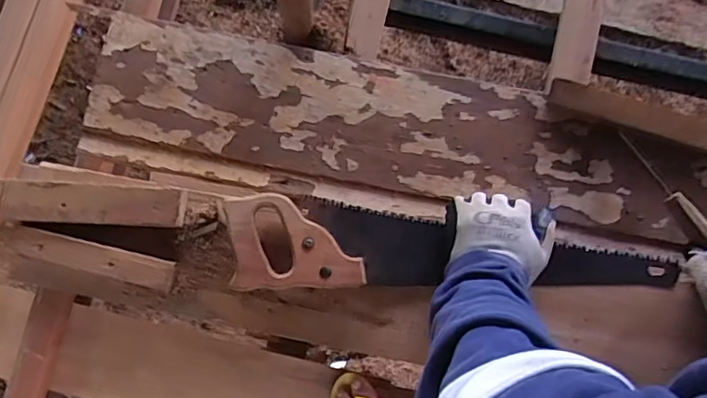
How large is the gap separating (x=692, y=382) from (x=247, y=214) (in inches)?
17.61

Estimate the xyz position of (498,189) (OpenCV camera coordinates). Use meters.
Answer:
(0.177, -0.012, 0.684)

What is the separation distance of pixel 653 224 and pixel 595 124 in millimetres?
140

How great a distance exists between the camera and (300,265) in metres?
0.599

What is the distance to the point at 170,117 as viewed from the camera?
2.262 feet

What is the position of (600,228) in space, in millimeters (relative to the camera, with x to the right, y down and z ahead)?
(301, 36, 680)

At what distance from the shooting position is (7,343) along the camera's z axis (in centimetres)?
126.3

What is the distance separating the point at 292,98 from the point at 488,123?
24.4 centimetres

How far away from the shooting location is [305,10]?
2.094 ft

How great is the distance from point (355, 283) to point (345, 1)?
37.3cm

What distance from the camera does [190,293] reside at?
0.622m

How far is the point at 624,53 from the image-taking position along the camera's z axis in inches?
55.82

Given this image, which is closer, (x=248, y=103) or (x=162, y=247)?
(x=162, y=247)

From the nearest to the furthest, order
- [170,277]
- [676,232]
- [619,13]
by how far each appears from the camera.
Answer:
1. [170,277]
2. [676,232]
3. [619,13]

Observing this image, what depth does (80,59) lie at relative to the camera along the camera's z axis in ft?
7.766

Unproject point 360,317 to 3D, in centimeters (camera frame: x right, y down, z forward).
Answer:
(0.8, 13.2, 62.1)

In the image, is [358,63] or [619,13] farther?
[619,13]

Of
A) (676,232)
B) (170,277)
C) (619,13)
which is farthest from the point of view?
(619,13)

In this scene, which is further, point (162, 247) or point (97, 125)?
point (97, 125)

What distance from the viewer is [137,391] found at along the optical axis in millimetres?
1221

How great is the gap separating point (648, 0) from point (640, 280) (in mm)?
2083

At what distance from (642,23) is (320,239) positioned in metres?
2.208

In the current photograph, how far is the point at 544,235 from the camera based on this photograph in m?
0.606
